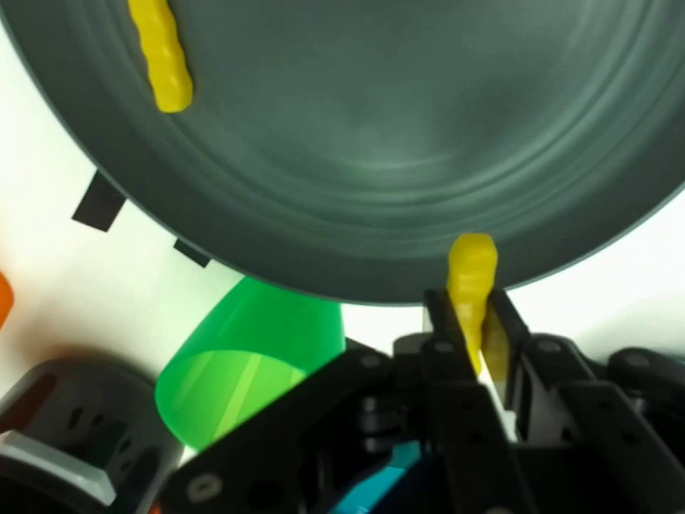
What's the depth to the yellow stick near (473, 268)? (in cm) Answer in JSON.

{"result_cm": 15.2}

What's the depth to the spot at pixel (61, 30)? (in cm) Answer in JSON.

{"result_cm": 18.9}

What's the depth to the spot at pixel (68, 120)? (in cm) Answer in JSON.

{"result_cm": 19.8}

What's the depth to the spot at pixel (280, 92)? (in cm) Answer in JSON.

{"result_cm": 21.3}

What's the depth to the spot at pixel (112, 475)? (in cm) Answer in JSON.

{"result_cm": 27.2}

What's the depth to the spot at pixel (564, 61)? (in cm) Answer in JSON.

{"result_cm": 18.9}

